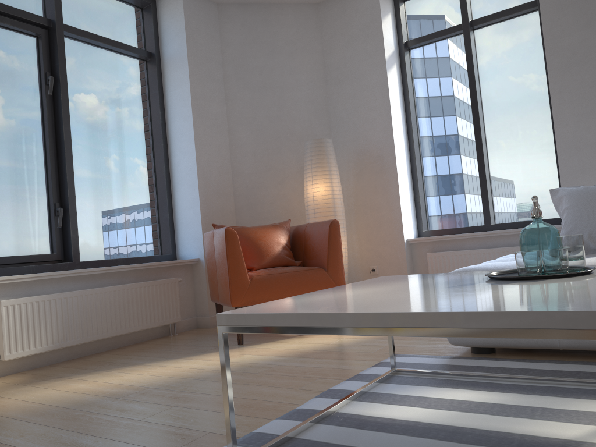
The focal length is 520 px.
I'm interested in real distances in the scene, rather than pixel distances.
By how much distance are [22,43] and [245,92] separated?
1891 mm

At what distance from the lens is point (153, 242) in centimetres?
458

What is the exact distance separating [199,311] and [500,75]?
337 centimetres

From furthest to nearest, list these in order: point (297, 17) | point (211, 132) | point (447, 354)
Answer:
point (297, 17)
point (211, 132)
point (447, 354)

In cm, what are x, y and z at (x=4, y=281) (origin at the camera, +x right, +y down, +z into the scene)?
(-178, 35, 313)

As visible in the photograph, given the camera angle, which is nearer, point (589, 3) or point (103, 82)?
point (589, 3)

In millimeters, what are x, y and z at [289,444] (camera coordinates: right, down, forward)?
(-26, 673, 1568)

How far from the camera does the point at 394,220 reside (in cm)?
468

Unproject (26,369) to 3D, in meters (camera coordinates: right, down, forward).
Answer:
(-1.71, 0.92, 3.24)

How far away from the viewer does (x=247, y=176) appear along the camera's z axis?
16.0ft

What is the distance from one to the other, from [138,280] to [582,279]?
331cm

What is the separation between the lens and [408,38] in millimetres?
5069

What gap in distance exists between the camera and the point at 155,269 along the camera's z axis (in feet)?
13.7

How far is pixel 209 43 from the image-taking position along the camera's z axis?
4.78m

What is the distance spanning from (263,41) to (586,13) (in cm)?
273

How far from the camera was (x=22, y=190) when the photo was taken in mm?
3671

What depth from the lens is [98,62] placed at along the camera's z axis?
4308 mm

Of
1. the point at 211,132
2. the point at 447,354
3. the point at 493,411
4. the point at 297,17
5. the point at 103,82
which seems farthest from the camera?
the point at 297,17

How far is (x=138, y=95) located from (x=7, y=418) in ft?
10.3

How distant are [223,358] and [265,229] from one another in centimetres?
261

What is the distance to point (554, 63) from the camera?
12.9 ft

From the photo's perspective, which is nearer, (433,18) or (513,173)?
(513,173)
